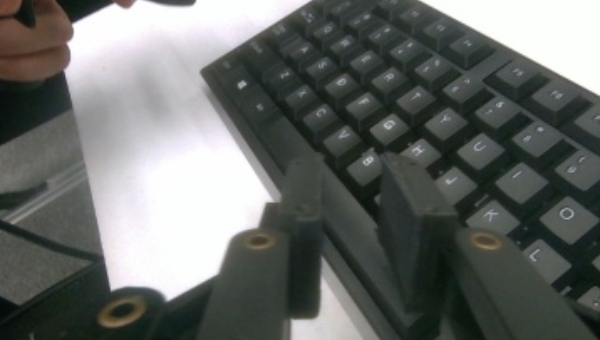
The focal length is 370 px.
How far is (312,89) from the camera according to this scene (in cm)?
19.3

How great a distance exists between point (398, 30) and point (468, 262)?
159 mm

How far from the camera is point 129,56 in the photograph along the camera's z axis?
0.288 meters

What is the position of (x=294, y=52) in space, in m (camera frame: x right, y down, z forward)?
(-0.003, -0.067, 0.206)

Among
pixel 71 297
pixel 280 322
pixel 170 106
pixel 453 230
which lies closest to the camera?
pixel 280 322

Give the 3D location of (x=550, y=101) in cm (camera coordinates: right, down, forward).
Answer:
(10.2, -2.8, 14.1)

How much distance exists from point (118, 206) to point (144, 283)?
5.3 centimetres

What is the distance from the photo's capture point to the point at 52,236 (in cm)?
108.1

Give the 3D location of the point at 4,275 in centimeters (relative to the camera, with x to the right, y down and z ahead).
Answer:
(-82.9, 29.6, 107.6)

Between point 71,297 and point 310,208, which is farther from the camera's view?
point 71,297

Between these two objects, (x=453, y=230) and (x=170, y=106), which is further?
(x=170, y=106)

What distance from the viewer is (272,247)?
6.9 cm

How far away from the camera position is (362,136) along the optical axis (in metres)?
0.166

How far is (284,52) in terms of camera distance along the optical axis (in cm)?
21.0

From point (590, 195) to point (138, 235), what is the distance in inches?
7.75

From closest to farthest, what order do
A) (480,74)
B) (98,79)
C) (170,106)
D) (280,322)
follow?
1. (280,322)
2. (480,74)
3. (170,106)
4. (98,79)

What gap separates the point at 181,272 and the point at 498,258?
14.4 cm

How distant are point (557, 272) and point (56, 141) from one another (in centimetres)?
153.9

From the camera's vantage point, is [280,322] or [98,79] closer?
[280,322]

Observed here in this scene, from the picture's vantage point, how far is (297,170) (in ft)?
0.310

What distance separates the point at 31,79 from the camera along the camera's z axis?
0.202m

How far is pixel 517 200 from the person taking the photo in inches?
4.91

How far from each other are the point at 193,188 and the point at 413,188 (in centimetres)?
14.1
